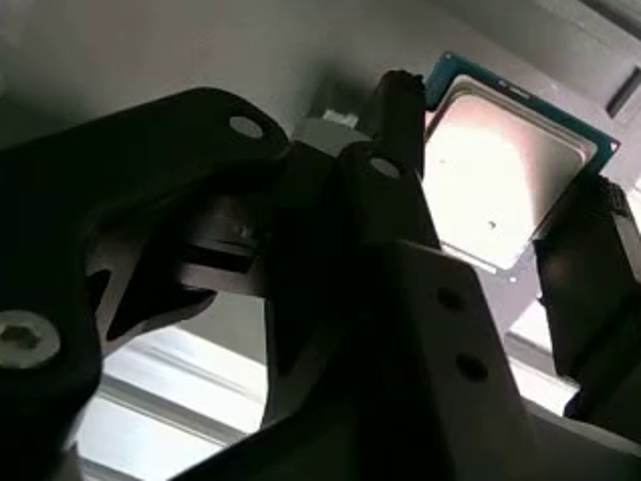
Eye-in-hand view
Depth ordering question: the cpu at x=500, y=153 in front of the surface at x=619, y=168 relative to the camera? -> Yes
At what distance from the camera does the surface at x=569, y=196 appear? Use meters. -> About 0.148 meters
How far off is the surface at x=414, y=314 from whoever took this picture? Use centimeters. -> About 8.3 centimeters
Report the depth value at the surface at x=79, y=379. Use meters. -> About 0.071 meters
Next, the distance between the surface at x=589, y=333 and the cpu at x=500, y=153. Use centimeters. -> About 3.6 centimeters
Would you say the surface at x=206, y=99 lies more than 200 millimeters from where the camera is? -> No
